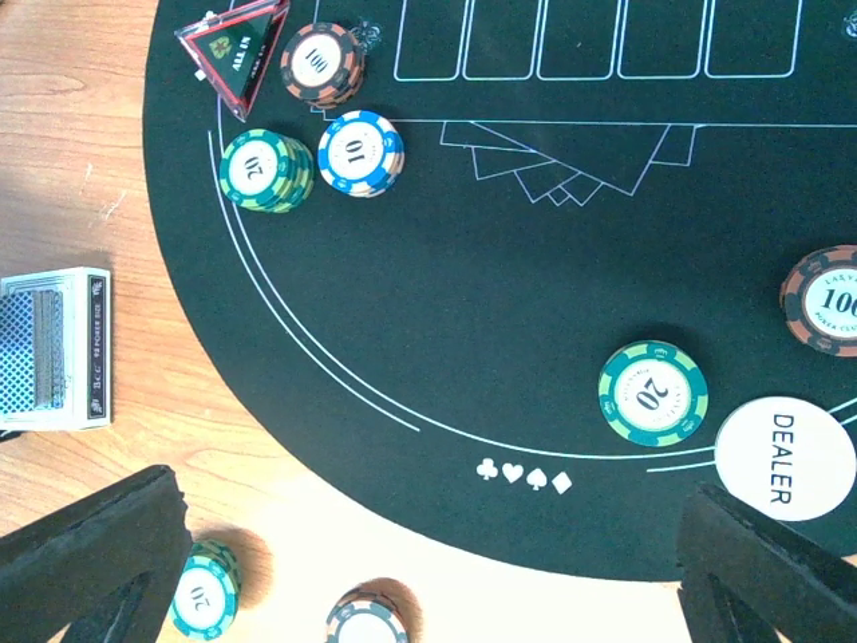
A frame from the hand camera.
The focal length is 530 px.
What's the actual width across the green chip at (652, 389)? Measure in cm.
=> 4.0 centimeters
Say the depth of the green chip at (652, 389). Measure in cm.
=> 20.4 centimeters
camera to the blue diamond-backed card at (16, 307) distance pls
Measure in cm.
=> 27.6 centimeters
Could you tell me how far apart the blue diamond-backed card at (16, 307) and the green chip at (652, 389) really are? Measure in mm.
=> 317 millimeters
